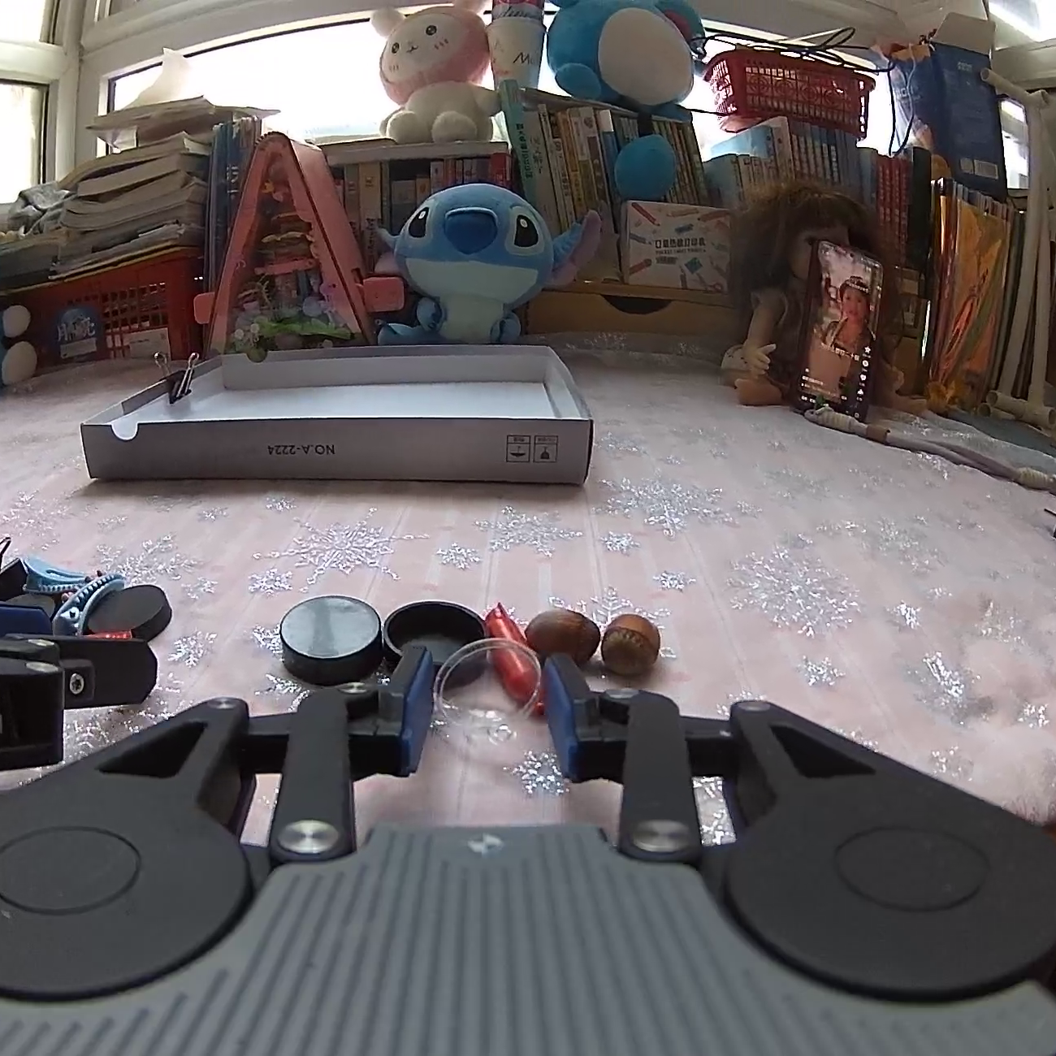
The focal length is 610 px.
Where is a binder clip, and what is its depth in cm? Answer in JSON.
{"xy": [178, 379], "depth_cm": 42.1}
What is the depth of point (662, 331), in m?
0.618
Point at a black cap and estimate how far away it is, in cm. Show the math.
Location: (433, 629)
Opposite edges: (383, 623), (469, 643)
Apparent size = sqrt((469 - 383)^2 + (643 - 623)^2) = 88 px
Real size ≈ 2.8 cm
Depth = focal length * real size / apparent size = 610 * 2.8 / 88 = 19.4 cm
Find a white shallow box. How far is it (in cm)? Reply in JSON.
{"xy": [340, 449], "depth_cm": 30.8}
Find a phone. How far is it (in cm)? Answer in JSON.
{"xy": [840, 328], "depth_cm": 46.2}
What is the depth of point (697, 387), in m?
0.543
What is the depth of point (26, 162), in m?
0.645
